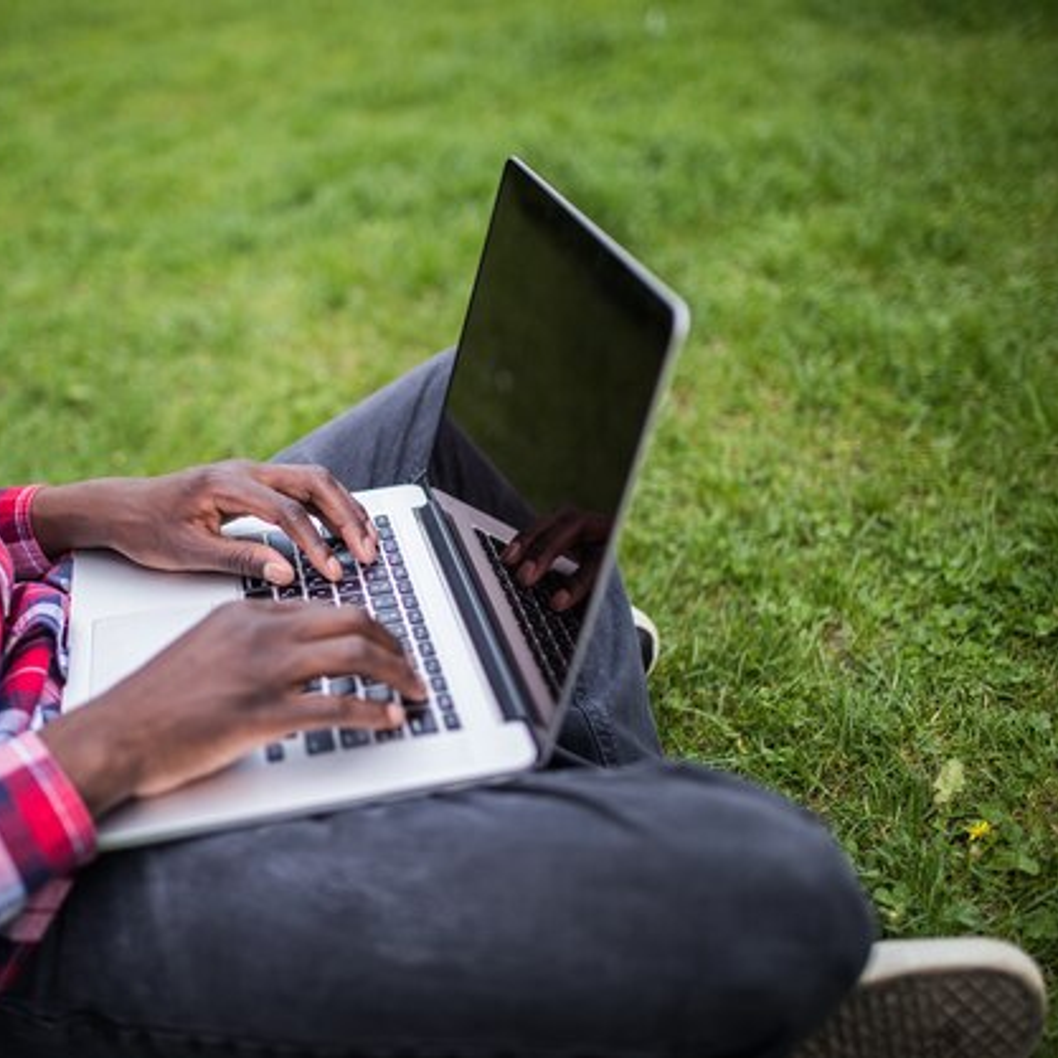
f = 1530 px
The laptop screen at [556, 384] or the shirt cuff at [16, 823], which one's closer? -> the shirt cuff
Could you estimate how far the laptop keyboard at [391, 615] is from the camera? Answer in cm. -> 80.9 centimeters
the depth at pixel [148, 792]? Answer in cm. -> 68.6 centimeters
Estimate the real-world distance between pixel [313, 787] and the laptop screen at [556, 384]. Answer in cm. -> 24.1 centimeters
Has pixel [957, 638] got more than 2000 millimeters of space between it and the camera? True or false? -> false
